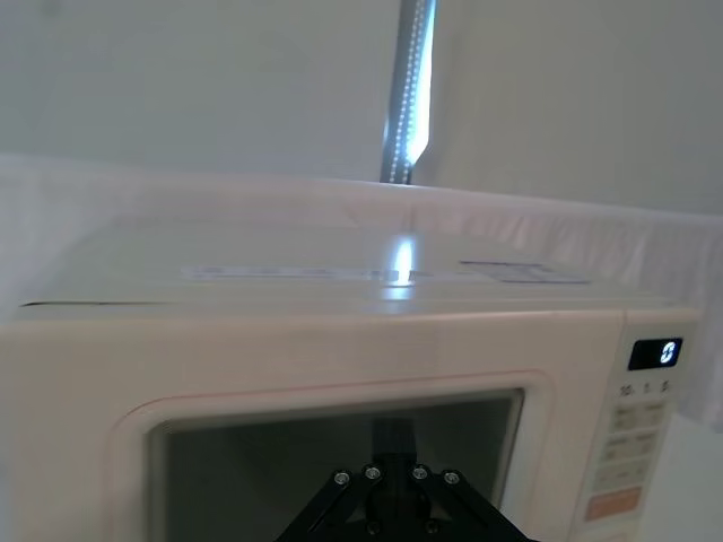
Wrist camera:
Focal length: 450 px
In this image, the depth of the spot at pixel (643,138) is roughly 1.120 metres.
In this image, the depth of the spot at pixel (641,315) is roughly 0.311 metres.
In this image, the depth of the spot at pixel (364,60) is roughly 0.780 metres.
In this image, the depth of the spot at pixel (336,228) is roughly 0.543 metres.
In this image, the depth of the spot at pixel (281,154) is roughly 0.762 metres.
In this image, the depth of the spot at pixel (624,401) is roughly 0.326 metres.
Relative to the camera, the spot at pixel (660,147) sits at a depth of 1.156 metres.
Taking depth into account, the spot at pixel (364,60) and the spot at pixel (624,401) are 0.677 metres apart.
